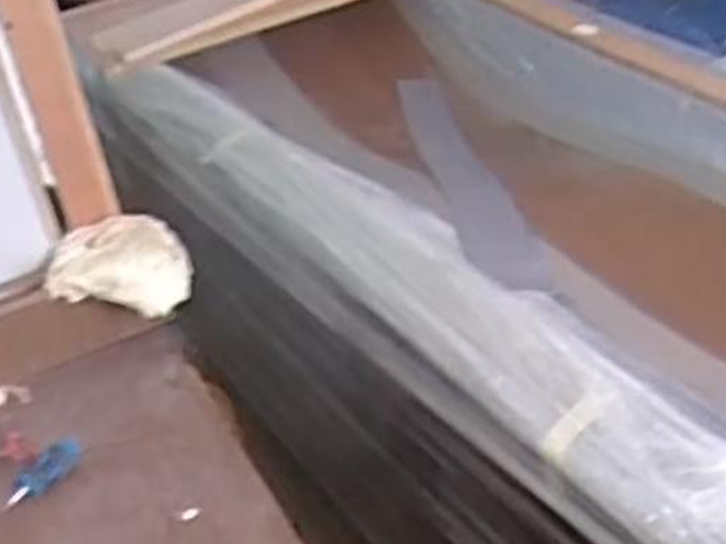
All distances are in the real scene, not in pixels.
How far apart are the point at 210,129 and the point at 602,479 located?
0.935 metres

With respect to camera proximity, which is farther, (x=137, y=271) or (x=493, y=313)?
(x=137, y=271)

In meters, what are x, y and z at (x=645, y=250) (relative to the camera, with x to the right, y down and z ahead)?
(0.398, -0.031, 1.459)

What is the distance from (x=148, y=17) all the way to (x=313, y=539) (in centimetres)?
110.3

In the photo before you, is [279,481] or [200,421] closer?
[200,421]

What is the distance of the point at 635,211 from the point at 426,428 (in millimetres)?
545

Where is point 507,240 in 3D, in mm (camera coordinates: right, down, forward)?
(194, -42, 1394)

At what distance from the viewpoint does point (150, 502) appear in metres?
1.053

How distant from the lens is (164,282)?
1248 millimetres

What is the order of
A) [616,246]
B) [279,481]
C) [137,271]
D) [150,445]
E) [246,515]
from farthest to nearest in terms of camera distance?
[279,481], [616,246], [137,271], [150,445], [246,515]

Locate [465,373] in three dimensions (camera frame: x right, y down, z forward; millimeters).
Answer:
(103, 102, 1046)

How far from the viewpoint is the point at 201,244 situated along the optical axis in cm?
165.1

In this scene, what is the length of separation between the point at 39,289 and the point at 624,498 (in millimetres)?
728

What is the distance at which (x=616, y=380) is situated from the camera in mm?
1029

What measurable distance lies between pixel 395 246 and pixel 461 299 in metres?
0.178

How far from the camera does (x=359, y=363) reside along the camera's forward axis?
1.269m

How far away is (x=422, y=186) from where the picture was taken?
158.0cm

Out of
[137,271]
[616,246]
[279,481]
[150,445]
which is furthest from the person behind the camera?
[279,481]

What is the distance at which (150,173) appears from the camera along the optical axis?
1784mm

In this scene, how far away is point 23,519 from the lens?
1.051 metres

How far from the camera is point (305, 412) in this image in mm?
1526

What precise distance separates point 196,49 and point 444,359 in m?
1.167

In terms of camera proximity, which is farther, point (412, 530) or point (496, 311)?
point (412, 530)
